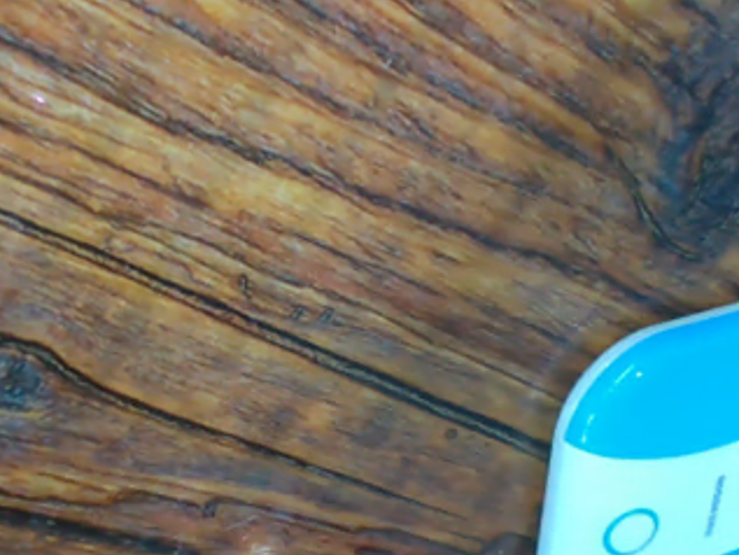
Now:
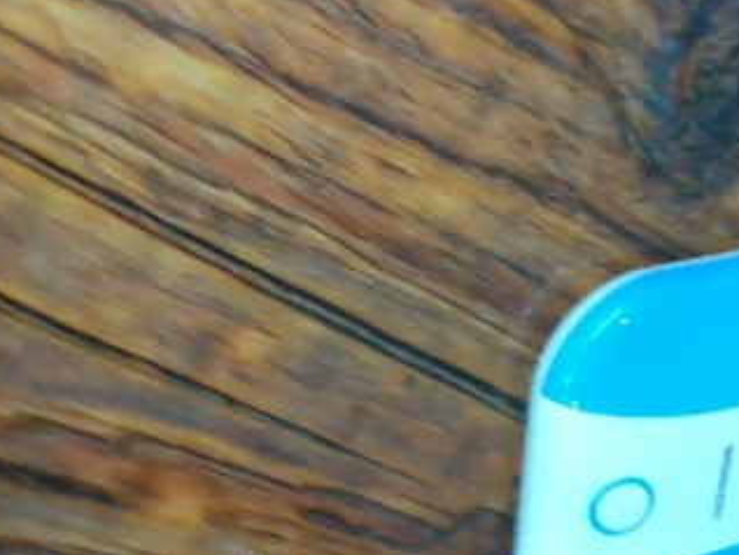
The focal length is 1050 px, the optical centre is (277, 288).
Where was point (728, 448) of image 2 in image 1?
[720, 478]
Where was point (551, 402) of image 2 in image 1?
[573, 448]
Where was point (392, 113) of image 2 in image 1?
[445, 210]
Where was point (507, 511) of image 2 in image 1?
[528, 535]
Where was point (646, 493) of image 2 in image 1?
[652, 520]
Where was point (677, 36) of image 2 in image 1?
[687, 128]
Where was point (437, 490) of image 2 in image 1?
[469, 522]
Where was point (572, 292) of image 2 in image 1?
[590, 348]
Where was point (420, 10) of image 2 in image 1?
[472, 123]
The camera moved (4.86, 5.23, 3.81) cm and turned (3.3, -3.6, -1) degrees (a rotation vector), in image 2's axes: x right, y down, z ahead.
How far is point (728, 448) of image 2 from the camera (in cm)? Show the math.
Same point in image 1: (720, 478)
Lens distortion: small
Corrected for the turn = (720, 478) rotated by (-3.3, 3.6, 1) degrees = (802, 556)
Disparity in y = 556 - 448 = 108 px
Pixels from centre = 556 - 288 = 268 px
Depth = (focal length * move down - pixels from centre * move ahead) / disparity = (1050 * 5.23 - 268 * 3.81) / 108 = (5491.5 - 1021.08) / 108 = 4470.42 / 108 = 41.4 cm
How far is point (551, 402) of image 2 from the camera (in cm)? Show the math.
Same point in image 1: (573, 448)
Lens distortion: small
Corrected for the turn = (573, 448) rotated by (-3.3, 3.6, 1) degrees = (646, 520)
Disparity in y = 520 - 402 = 118 px
Pixels from centre = 520 - 288 = 232 px
Depth = (focal length * move down - pixels from centre * move ahead) / disparity = (1050 * 5.23 - 232 * 3.81) / 118 = (5491.5 - 883.92) / 118 = 4607.58 / 118 = 39.0 cm
